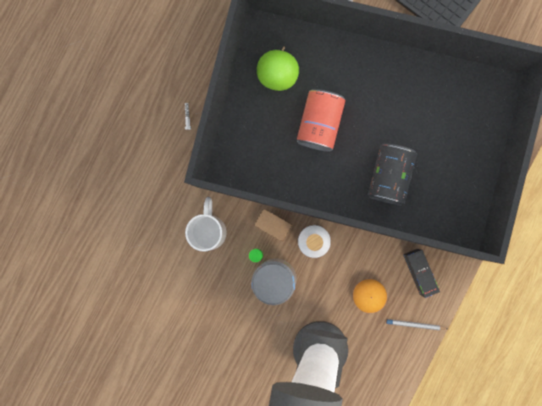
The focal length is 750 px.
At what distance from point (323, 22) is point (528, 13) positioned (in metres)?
0.419

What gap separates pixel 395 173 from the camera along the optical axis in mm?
1464

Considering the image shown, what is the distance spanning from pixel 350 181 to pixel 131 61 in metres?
0.519

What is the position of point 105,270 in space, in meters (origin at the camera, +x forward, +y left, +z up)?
(1.564, 0.343, -0.140)

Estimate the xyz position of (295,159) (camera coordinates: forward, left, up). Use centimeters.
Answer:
(154.9, -5.1, 9.0)

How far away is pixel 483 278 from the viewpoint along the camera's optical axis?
2.181 metres

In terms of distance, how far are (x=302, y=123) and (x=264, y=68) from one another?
13.0 cm

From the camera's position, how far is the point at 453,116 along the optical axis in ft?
5.038

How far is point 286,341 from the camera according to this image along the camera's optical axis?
1540 mm

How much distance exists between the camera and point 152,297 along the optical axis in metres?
1.557

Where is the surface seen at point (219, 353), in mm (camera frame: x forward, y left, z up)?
(1546, 105, -308)

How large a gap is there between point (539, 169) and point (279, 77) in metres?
1.050

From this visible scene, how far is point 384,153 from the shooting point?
1.478m

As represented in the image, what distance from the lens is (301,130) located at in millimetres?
1496

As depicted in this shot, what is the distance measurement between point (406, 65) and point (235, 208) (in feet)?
1.499

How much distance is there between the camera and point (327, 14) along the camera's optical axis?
1.471m

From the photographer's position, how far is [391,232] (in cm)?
136.8

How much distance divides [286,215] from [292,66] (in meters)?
0.301
